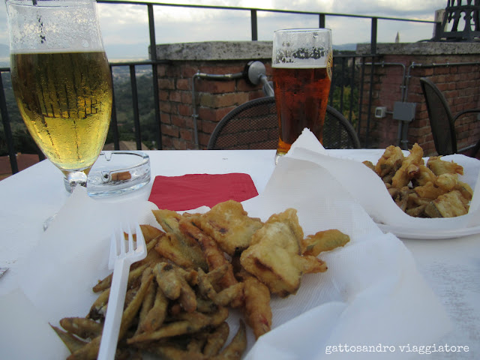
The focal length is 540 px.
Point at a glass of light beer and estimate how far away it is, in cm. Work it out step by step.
Location: (300, 82)
Edges: (276, 162), (304, 28)
Apparent size = sqrt((304 - 276)^2 + (162 - 28)^2) = 137 px
Actual size ≈ 17.8 cm
Distance from the camera = focal length * actual size / apparent size = 540 * 17.8 / 137 = 70.2 cm
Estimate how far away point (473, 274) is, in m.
0.477
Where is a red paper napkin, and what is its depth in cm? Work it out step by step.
Location: (200, 190)
Edges: (150, 194), (254, 186)
Apparent size = sqrt((254 - 150)^2 + (194 - 186)^2) = 104 px
Actual size ≈ 12.8 cm
Distance from the camera = focal length * actual size / apparent size = 540 * 12.8 / 104 = 66.5 cm
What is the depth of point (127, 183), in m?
0.665
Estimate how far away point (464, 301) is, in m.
0.445
